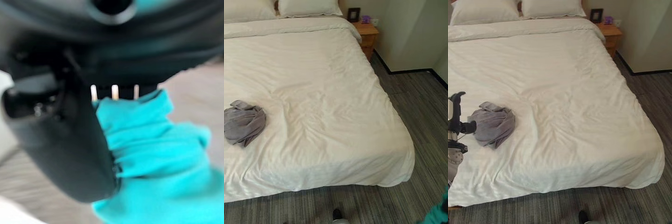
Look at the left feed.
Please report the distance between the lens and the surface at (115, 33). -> 65 mm or so.
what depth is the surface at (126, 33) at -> 64 mm.
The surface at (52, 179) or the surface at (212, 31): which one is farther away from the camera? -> The surface at (52, 179) is further.
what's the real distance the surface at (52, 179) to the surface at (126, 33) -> Roughly 88 mm in a straight line.
